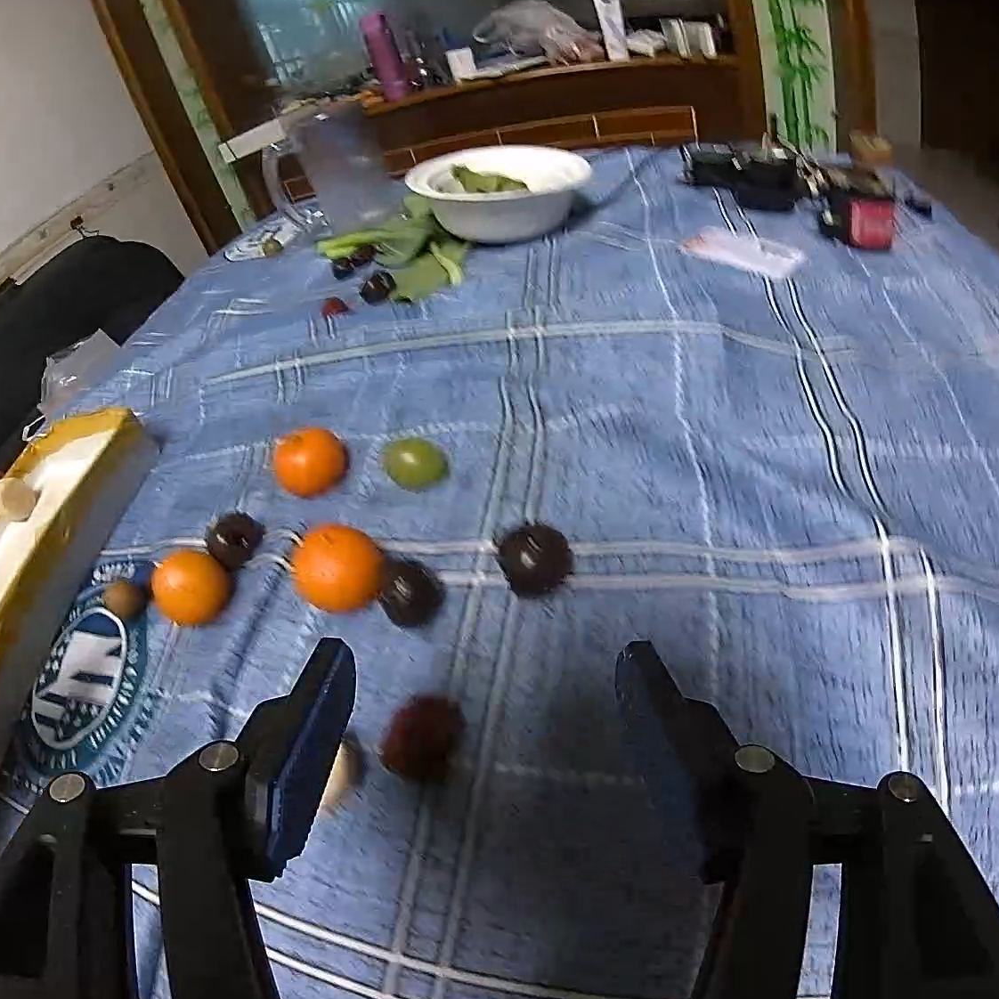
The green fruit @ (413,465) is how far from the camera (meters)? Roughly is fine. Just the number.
0.24
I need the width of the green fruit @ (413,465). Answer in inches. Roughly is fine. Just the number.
1
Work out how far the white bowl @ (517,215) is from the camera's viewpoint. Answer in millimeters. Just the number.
375
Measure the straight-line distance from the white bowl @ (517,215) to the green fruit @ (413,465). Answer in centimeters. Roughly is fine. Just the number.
25
